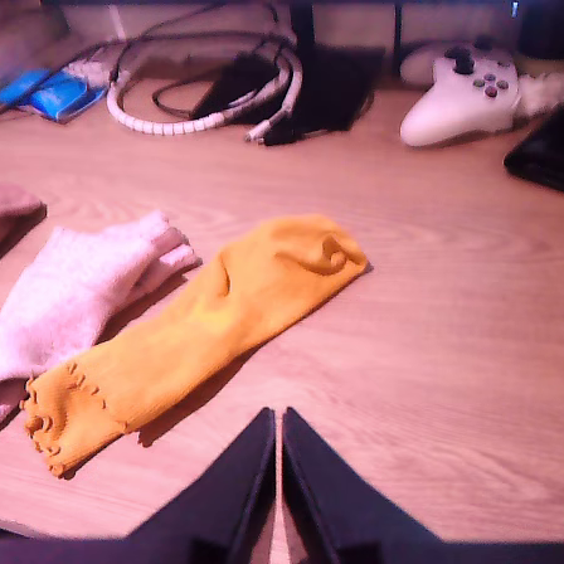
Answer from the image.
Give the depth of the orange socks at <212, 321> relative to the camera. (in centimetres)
38.9 centimetres
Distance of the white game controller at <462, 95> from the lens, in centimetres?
50.7 centimetres
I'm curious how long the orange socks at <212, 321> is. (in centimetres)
25.1 centimetres
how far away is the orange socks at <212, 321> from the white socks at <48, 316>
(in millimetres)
117 millimetres
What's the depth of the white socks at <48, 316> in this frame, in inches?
15.8 inches
